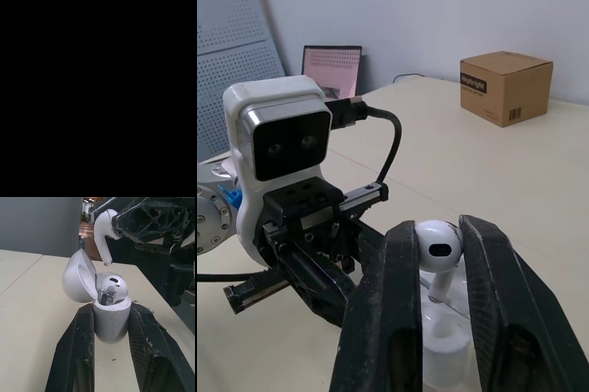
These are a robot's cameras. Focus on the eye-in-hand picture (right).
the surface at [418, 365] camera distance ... 6.0 centimeters.
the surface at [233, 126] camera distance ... 16.4 centimeters.
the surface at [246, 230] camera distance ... 19.4 centimeters.
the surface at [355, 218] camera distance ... 19.7 centimeters.
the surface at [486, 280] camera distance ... 6.7 centimeters.
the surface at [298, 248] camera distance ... 17.0 centimeters.
